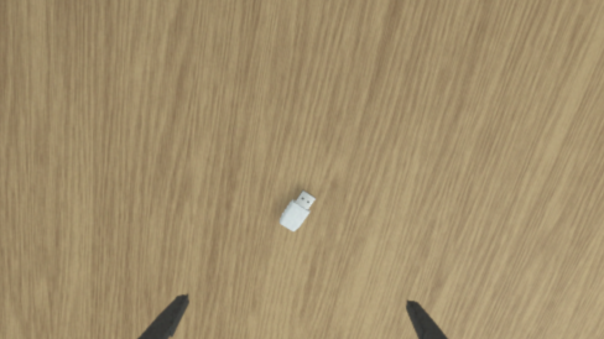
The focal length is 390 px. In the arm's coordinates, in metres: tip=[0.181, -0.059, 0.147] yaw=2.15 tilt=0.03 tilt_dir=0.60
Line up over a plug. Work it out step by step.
Plug: pixel (297, 211)
Going straight down, the gripper lands at: (301, 194)
Gap right in the image ≈ -0.003 m
Gap up in the image ≈ -0.014 m
Image right, in the arm's axes = (cos(yaw), sin(yaw)) = (cos(2.15), sin(2.15)) = (-0.547, 0.837)
Image up, in the arm's axes = (-sin(yaw), cos(yaw)) = (-0.837, -0.547)
Move = gap right · image right + gap up · image up = -0.003 · (-0.547, 0.837) + (-0.014) · (-0.837, -0.547) = (0.013, 0.005) m
New position = tip + move = (0.181, -0.059) + (0.013, 0.005) = (0.194, -0.054) m
Length of the move = √(0.013² + 0.005²) = 0.014 m
Lined up already (within 0.02 m)? 0.014 < 0.02, so yes
